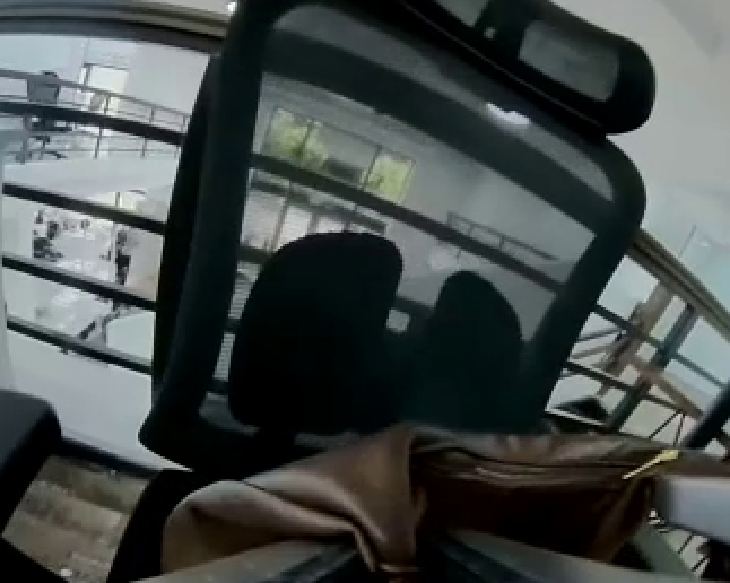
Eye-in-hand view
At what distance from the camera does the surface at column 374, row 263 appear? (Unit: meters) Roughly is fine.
roughly 0.33 meters
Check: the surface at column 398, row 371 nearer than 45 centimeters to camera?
yes
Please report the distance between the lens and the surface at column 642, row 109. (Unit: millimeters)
roughly 318 millimeters
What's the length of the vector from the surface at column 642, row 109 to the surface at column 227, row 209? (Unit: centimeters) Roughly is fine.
roughly 47 centimeters
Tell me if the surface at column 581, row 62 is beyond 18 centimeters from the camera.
yes
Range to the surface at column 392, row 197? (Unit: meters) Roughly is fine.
roughly 0.33 meters
